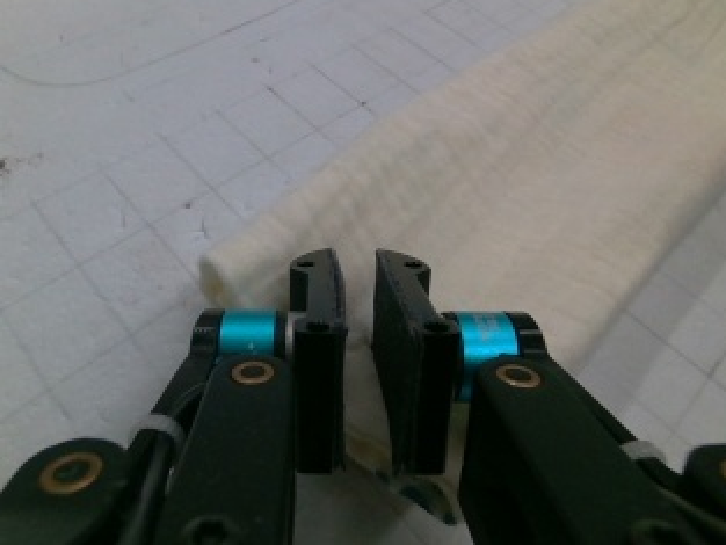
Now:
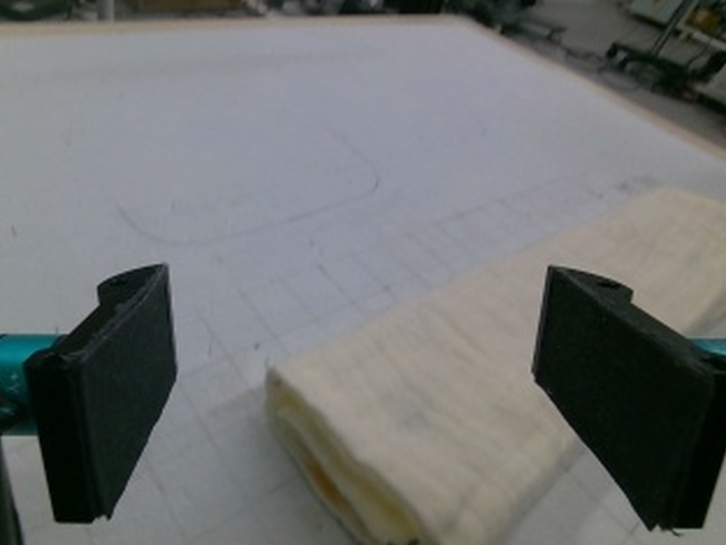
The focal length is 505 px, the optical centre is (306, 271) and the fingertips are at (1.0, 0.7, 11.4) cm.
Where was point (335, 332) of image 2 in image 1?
[295, 172]
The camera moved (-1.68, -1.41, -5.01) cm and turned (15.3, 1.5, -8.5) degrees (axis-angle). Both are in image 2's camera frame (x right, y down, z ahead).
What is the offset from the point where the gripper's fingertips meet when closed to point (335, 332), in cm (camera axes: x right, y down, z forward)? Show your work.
Same point in image 1: (295, 172)
Lens distortion: small
Corrected for the turn = (295, 172) rotated by (-15.3, -1.5, 8.5) degrees = (287, 306)
Parallax in x = 287 - 335 = -48 px
Pixels from centre = 287 - 306 = -19 px
Depth = (focal length * move right - pixels from centre * move ahead) / parallax = (505 * (-1.68) - (-19) * (-5.01)) / (-48) = (-848.4 - 95.19) / (-48) = -943.59 / (-48) = 19.7 cm
Right of the camera = (x - centre x) * depth / focal length = (335 - 306) * 19.7 / 505 = 1.1 cm
Down from the camera = (y - centre y) * depth / focal length = (332 - 271) * 19.7 / 505 = 2.4 cm
From the fingertips = (right, down, depth) - fingertips = (1.1, 2.4, 19.7) - (1.0, 0.7, 11.4) = (0.1, 1.7, 8.3) cm
Between the fingers? no
